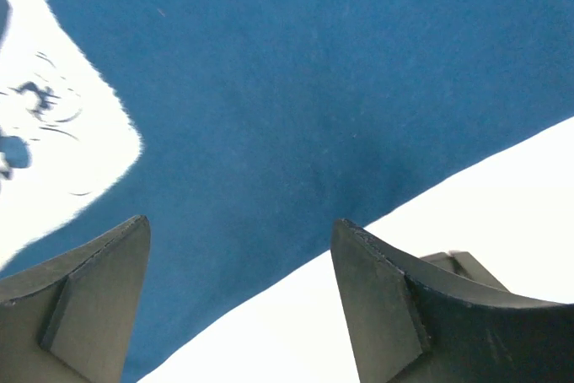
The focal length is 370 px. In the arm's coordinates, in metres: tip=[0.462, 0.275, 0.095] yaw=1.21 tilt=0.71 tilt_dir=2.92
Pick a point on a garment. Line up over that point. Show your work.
Garment: pixel (313, 94)
Spot straight below the gripper: (258, 184)
Gap right in the picture ~ 0.033 m
Gap up in the picture ~ 0.057 m
Picture right, in the arm's axes = (cos(yaw), sin(yaw)) = (cos(1.21), sin(1.21)) = (0.353, 0.936)
Picture up, in the arm's axes = (-sin(yaw), cos(yaw)) = (-0.936, 0.353)
Move = gap right * picture right + gap up * picture up = 0.033 * (0.353, 0.936) + 0.057 * (-0.936, 0.353) = (-0.042, 0.051) m
Goal = tip + move = (0.462, 0.275) + (-0.042, 0.051) = (0.420, 0.326) m
Length of the move = sqrt((-0.042)**2 + 0.051**2) = 0.066 m
Lined up before the move (within 0.02 m)? 0.066 >= 0.02, so no
